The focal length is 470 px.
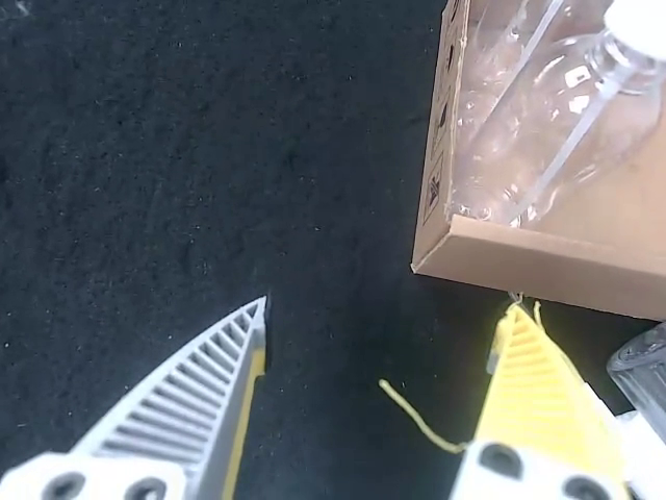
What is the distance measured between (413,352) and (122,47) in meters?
0.197

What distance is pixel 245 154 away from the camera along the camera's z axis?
217mm

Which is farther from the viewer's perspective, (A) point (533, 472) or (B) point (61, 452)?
(B) point (61, 452)

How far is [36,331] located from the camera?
0.183m

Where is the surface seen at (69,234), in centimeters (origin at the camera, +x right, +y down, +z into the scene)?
(-10.4, -0.3, 19.7)

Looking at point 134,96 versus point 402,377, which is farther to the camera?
point 134,96

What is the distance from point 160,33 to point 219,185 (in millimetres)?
90

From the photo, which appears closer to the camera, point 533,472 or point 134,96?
point 533,472

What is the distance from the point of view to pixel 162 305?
0.623 feet

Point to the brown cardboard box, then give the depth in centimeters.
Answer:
[542, 259], 16.1 centimeters

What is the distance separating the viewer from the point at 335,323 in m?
0.193

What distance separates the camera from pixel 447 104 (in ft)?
0.632

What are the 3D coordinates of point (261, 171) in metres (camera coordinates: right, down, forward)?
(-0.027, -0.033, 0.214)

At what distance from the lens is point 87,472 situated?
0.070m

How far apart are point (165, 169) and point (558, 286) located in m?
0.171

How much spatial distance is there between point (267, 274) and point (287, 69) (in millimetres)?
106

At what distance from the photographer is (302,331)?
0.191 meters

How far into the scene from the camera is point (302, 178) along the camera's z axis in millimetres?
215
